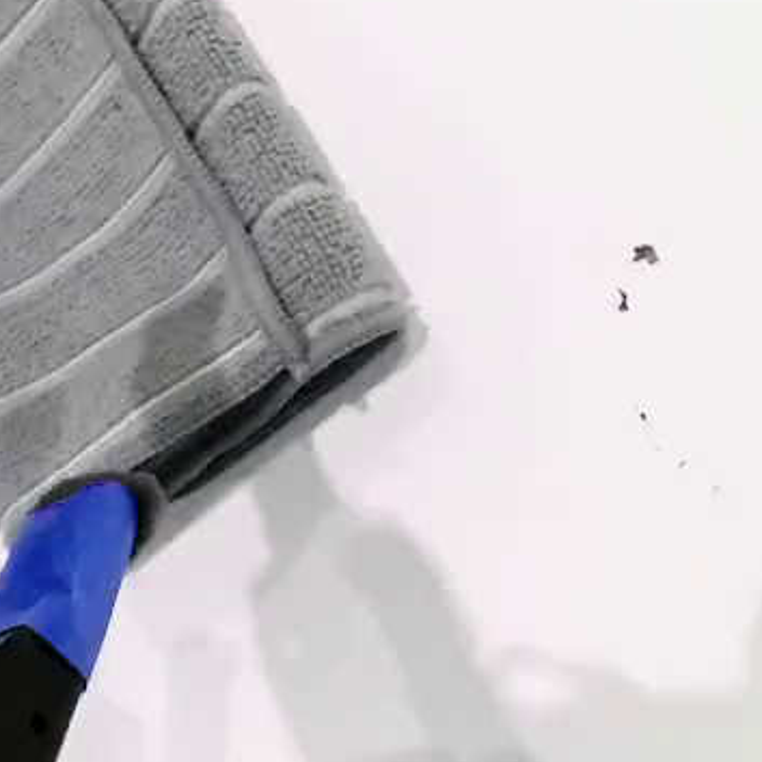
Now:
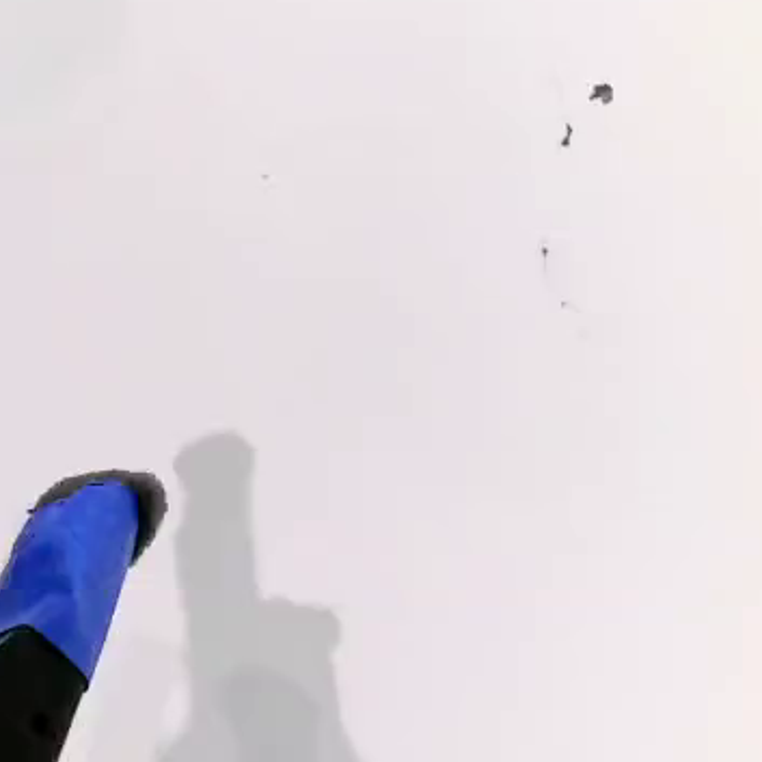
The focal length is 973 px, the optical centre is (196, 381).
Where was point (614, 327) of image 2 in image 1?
[729, 479]
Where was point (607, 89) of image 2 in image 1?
[650, 250]
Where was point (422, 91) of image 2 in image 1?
[463, 281]
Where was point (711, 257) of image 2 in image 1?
out of view
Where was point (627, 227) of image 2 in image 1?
[711, 382]
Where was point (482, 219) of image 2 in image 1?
[562, 393]
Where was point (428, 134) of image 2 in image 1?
[483, 321]
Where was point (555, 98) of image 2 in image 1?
[599, 266]
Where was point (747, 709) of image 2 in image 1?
out of view
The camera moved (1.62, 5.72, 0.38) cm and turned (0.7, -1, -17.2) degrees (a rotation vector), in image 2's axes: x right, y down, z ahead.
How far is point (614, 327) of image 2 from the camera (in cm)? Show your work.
Same point in image 1: (729, 479)
Lens distortion: small
Without the rotation = (729, 479) rotated by (-0.7, 1, 17.2) degrees = (697, 650)
Disparity in y = 650 − 327 = 323 px
Pixels from centre = 650 − 381 = 269 px
Depth = (focal length × move down − pixels from centre × move ahead) ÷ disparity = (973 × 5.72 − 269 × 0.38) ÷ 323 = (5565.56 − 102.22) ÷ 323 = 5463.34 ÷ 323 = 16.9 cm
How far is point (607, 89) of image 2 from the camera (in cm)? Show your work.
Same point in image 1: (650, 250)
Lens distortion: small
Without the rotation = (650, 250) rotated by (-0.7, 1, 17.2) degrees = (687, 404)
Disparity in y = 404 − 89 = 315 px
Pixels from centre = 404 − 381 = 23 px
Depth = (focal length × move down − pixels from centre × move ahead) ÷ disparity = (973 × 5.72 − 23 × 0.38) ÷ 315 = (5565.56 − 8.74) ÷ 315 = 5556.82 ÷ 315 = 17.6 cm
